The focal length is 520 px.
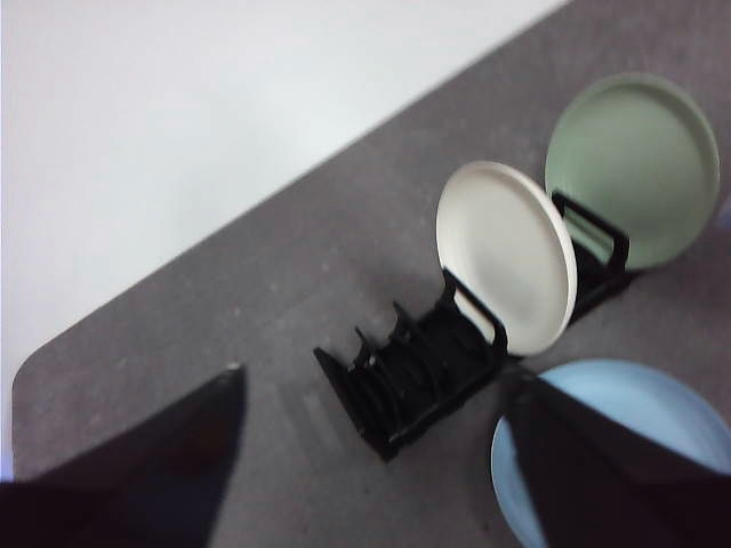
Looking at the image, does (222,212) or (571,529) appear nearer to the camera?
(571,529)

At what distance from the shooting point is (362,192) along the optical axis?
82.8 cm

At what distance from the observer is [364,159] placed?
881mm

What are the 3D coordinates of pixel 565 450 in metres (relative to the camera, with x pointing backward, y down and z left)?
(-0.098, 0.033, -0.036)

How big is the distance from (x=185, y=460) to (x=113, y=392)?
73.4 centimetres

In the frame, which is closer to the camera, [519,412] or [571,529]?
[571,529]

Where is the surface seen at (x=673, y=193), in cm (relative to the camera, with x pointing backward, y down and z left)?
(-51.6, -8.1, -29.6)

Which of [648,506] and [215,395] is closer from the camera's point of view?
[648,506]

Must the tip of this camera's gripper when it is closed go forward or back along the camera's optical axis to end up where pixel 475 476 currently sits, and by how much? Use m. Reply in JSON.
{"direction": "forward", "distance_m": 0.377}

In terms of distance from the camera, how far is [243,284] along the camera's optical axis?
78.4cm

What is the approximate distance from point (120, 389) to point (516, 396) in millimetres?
741

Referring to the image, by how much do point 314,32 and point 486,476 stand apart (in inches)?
25.65

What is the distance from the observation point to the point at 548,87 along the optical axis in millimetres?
821

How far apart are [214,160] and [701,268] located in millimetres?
679

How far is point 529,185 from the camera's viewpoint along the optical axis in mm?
460

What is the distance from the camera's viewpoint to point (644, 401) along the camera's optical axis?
1.608 ft

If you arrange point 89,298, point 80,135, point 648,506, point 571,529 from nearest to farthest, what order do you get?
point 648,506 < point 571,529 < point 80,135 < point 89,298

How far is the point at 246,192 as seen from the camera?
0.878 metres

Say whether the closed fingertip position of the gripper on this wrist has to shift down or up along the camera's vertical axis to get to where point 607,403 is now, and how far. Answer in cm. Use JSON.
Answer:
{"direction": "down", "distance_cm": 9.7}

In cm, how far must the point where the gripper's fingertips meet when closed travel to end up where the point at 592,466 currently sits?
5.8

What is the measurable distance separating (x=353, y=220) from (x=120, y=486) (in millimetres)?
724

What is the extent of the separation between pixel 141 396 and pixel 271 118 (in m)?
0.458

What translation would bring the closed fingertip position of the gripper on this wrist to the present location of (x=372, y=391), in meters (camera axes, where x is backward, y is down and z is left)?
(-0.442, 0.102, 0.001)

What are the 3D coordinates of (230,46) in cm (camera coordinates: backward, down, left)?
(-73.1, -32.1, 20.1)

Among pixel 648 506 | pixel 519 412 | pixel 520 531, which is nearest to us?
pixel 648 506

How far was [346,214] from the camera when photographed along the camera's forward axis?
80.7cm

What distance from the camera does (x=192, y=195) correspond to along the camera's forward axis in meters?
0.834
